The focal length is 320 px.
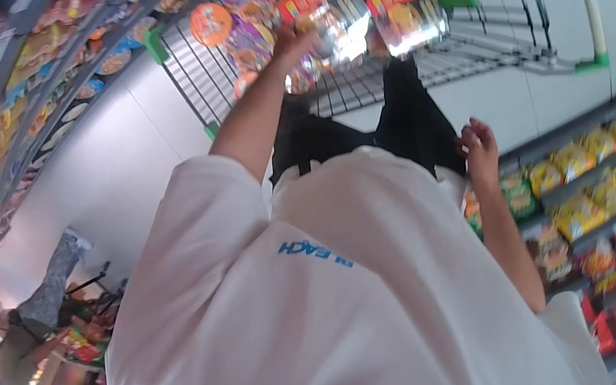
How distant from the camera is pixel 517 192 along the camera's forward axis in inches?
50.34

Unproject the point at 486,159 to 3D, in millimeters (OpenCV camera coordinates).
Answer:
(322, -54, 517)

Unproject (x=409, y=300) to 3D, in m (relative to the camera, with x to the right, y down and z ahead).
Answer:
(0.085, 0.093, 0.257)

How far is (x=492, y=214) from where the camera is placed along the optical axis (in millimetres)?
494

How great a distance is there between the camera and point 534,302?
0.389 meters

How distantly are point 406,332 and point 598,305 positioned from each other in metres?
1.096

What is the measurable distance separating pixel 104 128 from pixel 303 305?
1695 mm

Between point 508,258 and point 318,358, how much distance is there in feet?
1.298

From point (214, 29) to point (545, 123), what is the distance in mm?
1527

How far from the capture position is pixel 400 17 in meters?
0.645

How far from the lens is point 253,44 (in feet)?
2.429

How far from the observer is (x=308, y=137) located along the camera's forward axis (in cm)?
119.9

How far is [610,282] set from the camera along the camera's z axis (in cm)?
74.3

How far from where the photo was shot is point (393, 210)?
0.366 meters

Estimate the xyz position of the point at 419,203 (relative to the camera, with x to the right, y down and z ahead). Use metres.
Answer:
(0.137, 0.015, 0.384)

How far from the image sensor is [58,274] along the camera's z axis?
162.5 cm
